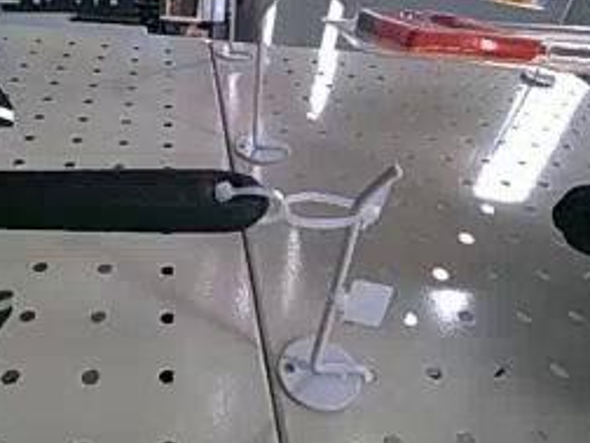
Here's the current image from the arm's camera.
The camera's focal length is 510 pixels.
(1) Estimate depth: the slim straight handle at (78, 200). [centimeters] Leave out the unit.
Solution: 12.4
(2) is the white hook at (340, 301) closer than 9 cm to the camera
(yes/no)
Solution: No
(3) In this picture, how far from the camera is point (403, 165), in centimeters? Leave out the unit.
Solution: 35.8
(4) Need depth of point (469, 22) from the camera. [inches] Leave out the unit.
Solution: 13.3
